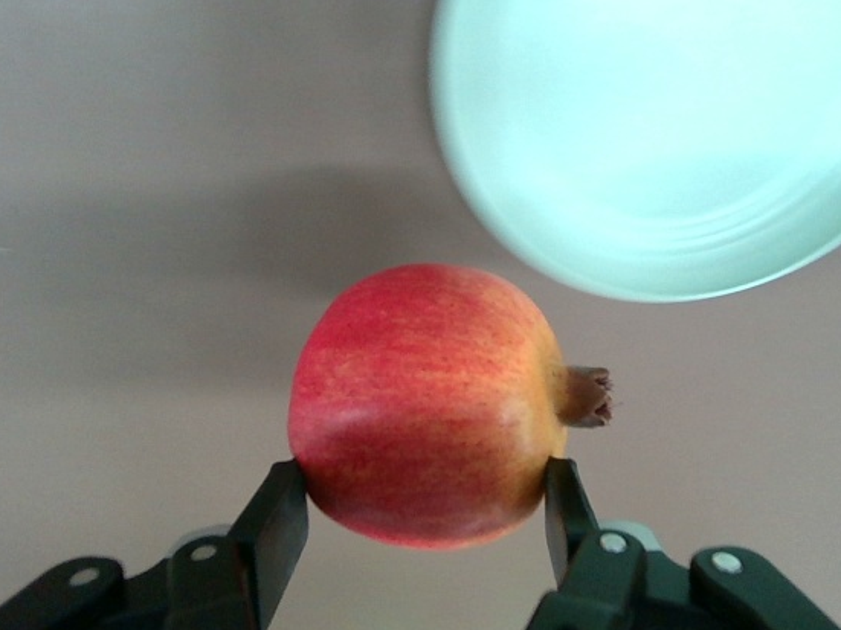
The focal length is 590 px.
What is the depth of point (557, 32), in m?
0.263
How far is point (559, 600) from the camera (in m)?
0.089
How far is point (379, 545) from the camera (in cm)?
42.9
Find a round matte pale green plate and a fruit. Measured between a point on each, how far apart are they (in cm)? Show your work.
Round matte pale green plate: at (689, 92), depth: about 27.2 cm
Fruit: at (434, 403), depth: about 13.3 cm
Gap across the image: about 15.8 cm
Depth gap = 27.2 - 13.3 = 13.9 cm
Distance = sqrt(gap across the image^2 + depth gap^2) = sqrt(15.8^2 + 13.9^2) = 21.0 cm
